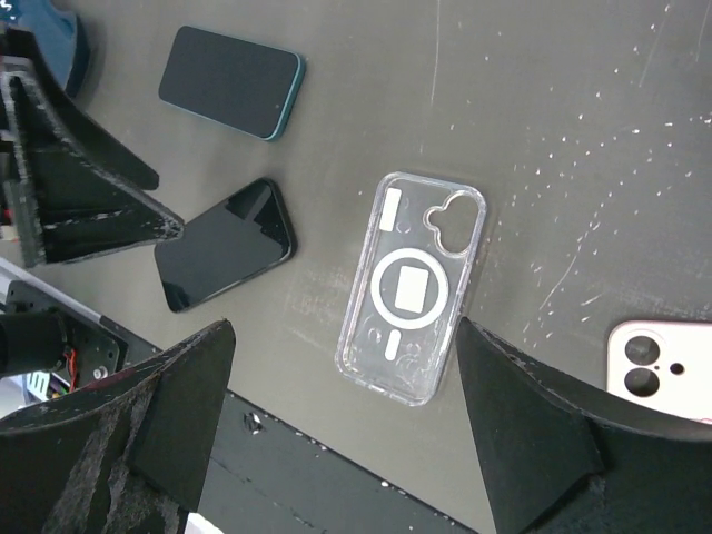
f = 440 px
Prompt: Which is closest to the camera between point (550, 228) and point (61, 304)?
Options: point (61, 304) | point (550, 228)
Response: point (550, 228)

Prompt: Is distance camera to point (550, 36) smaller than 40 cm?
Options: No | Yes
Response: Yes

Prompt: is point (72, 20) closer than 79 cm to the camera
Options: Yes | No
Response: Yes

Prompt: Point (100, 342) vs point (276, 35), which is nearer the lens?
Options: point (100, 342) | point (276, 35)
Response: point (276, 35)

Prompt: What's the depth to point (417, 405)?
Options: 13.5 cm | 20.2 cm | 30.2 cm
Response: 30.2 cm

